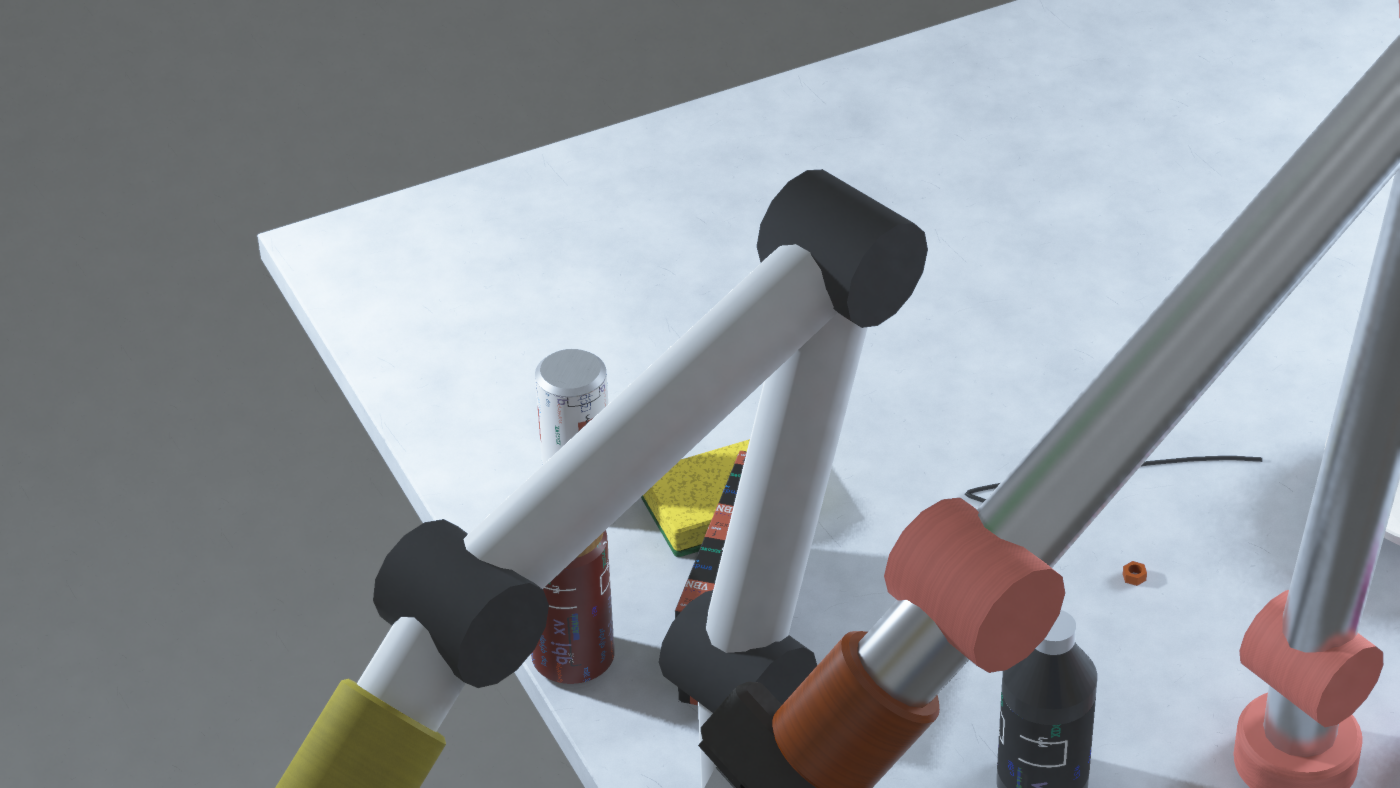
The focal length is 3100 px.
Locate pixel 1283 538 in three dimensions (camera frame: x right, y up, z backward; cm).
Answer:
(43.8, -10.9, -232.6)

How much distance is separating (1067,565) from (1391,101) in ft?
2.153

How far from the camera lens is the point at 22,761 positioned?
3418 millimetres

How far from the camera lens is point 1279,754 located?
2.119 metres

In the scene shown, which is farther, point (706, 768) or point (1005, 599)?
point (706, 768)

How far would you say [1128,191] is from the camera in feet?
8.686

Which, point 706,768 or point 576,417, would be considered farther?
point 576,417

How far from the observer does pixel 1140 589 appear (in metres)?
2.290

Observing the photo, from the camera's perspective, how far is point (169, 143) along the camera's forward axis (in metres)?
4.267

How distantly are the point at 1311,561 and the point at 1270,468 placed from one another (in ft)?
1.216

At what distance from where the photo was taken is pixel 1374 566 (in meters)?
2.025

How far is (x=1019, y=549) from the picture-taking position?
1619mm

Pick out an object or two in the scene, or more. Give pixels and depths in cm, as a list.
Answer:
- bottle (1048,714): 206.0 cm

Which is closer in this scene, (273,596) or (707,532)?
(707,532)

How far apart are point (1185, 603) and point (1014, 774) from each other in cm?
24.2

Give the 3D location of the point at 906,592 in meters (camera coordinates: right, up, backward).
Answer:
(0.109, -0.105, -1.634)

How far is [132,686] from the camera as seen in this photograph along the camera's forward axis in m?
3.499

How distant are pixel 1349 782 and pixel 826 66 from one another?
934 mm
